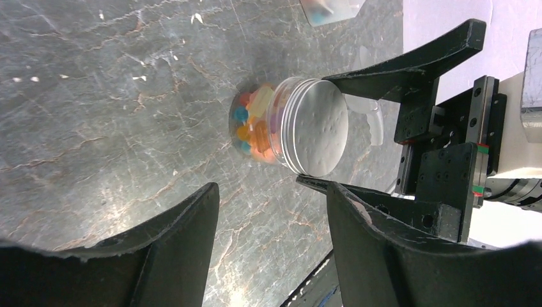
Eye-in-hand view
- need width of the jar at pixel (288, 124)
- 7.7 cm.
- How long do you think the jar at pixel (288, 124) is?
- 11.0 cm.
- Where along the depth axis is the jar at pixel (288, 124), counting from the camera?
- 21.1 cm.
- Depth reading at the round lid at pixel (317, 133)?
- 22.8 cm.
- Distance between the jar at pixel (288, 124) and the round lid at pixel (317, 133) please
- 3.1 cm.
